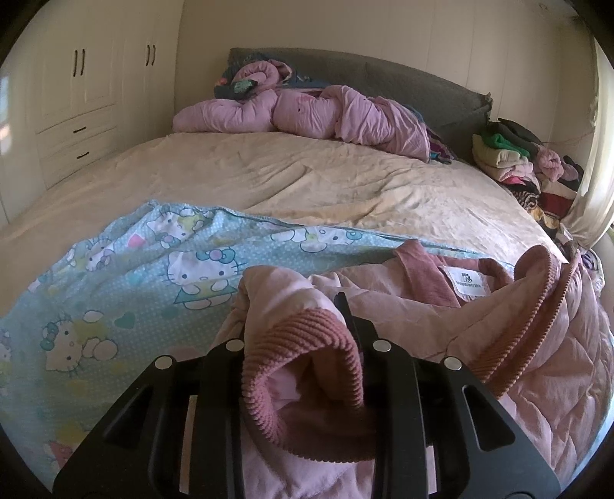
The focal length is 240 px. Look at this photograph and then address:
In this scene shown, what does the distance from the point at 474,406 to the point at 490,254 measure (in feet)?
1.668

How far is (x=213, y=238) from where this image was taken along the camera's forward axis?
337 mm

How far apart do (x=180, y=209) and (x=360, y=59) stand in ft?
5.852

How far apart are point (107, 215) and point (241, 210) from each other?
0.310 metres

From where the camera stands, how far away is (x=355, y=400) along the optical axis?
63 mm

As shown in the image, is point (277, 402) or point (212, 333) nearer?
point (277, 402)

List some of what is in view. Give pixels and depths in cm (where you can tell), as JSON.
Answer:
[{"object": "grey headboard", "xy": [384, 81], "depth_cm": 136.9}, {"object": "crumpled pink duvet", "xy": [307, 111], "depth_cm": 100.8}, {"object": "pink quilted jacket", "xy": [530, 346]}, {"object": "blue Hello Kitty sheet", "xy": [127, 284], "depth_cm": 24.1}, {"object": "white neck label", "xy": [466, 282], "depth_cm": 28.1}, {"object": "beige bedspread", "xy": [307, 177], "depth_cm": 60.5}]

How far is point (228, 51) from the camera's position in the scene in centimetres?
152.5

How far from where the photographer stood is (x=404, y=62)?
1.355 metres

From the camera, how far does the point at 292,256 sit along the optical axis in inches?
12.29

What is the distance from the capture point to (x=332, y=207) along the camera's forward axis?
462 mm

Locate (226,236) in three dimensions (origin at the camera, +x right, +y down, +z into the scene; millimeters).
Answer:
(-121, -12, 344)

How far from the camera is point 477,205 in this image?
0.663 meters

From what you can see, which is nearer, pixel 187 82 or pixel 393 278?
pixel 393 278

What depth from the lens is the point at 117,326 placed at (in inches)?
7.54

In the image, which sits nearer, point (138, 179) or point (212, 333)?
point (212, 333)

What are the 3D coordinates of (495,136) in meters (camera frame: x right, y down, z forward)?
(1.244, -0.715, 1.064)

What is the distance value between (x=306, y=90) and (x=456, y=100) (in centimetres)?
119.5
